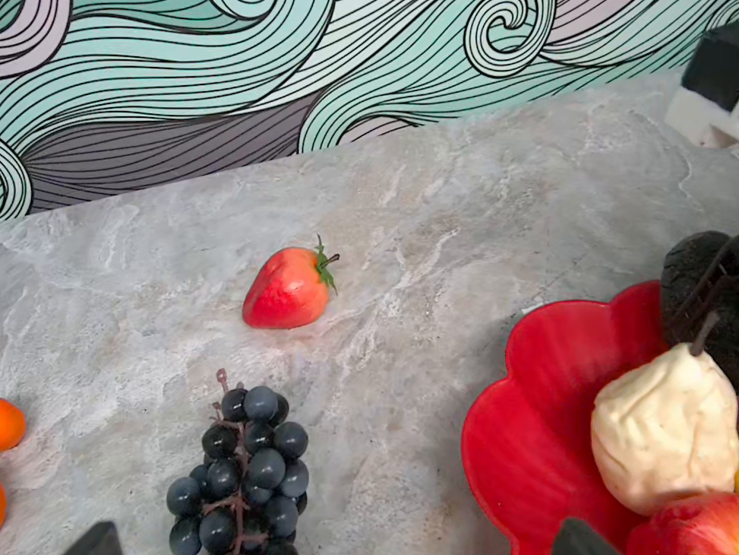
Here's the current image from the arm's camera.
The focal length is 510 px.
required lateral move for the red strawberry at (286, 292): left
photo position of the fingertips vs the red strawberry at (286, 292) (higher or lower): lower
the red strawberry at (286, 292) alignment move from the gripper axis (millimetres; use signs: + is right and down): (-38, 116)
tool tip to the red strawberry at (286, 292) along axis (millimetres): 265
